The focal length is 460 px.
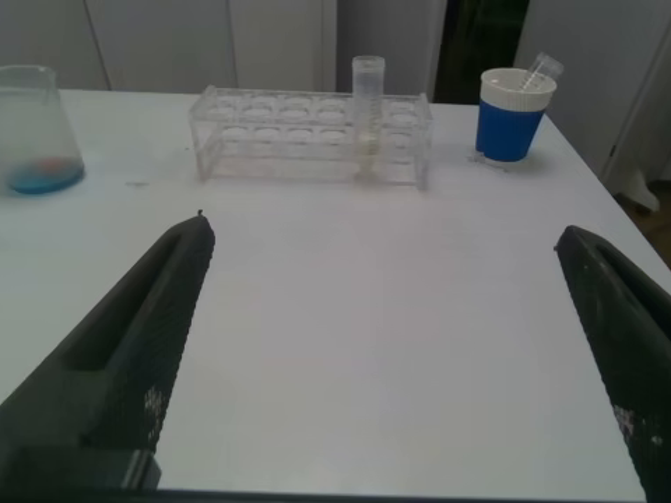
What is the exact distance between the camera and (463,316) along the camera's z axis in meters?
0.336

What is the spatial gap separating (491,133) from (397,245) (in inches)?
7.75

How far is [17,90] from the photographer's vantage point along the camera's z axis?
0.402 metres

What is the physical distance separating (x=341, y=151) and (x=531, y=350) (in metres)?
0.262

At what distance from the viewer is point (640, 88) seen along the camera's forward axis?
1.395 m

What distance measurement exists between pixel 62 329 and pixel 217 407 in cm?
13.6

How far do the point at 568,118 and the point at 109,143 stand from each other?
1472 millimetres

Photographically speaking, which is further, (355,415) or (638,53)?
(638,53)

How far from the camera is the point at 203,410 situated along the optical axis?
0.276 metres

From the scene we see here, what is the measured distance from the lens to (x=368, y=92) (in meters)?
0.440

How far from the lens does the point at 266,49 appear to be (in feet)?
4.003

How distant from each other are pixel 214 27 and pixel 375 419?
1318 mm

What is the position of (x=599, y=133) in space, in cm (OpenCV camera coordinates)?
(89.8, -40.2, 151.3)

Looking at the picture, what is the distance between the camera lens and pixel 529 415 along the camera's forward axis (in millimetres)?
273

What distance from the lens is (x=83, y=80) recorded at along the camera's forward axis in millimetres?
1393

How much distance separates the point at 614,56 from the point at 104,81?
1576 millimetres

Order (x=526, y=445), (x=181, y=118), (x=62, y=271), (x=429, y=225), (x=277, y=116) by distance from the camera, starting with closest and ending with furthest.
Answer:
(x=526, y=445) < (x=62, y=271) < (x=429, y=225) < (x=277, y=116) < (x=181, y=118)

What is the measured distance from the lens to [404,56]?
119.6 cm

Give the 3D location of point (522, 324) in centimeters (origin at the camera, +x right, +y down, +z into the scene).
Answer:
(13.8, 5.4, 32.9)

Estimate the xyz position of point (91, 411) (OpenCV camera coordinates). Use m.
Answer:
(-0.036, 0.024, 0.068)

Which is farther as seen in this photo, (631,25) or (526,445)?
(631,25)

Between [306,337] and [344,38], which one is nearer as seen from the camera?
[306,337]

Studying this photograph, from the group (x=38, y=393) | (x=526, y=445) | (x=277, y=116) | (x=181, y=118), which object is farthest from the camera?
(x=181, y=118)
